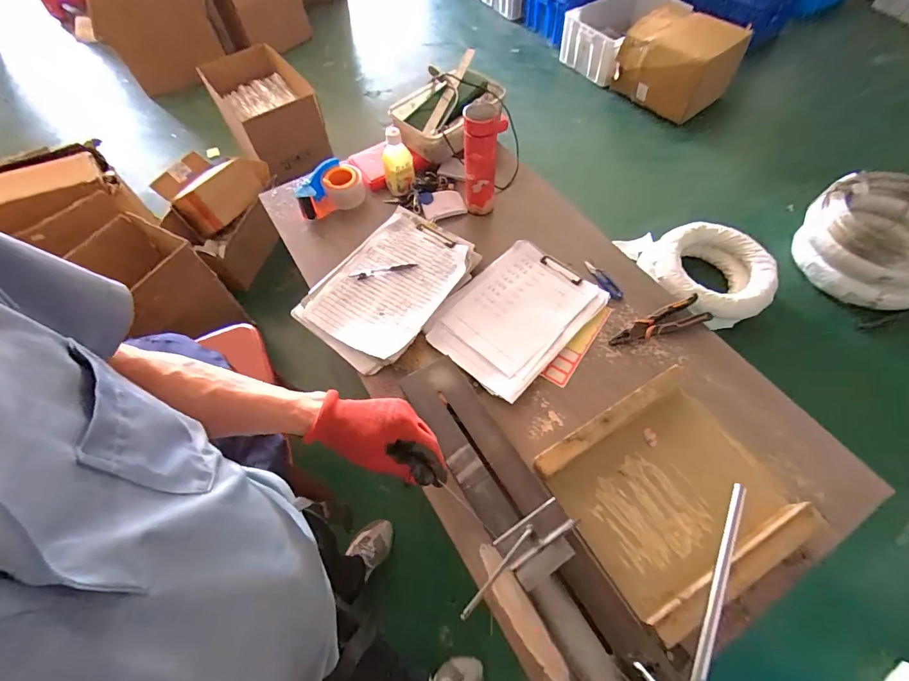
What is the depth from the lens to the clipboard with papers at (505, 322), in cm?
79.7
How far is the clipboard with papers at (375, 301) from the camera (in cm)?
82.4
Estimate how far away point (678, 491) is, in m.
0.578
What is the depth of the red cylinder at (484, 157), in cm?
86.0
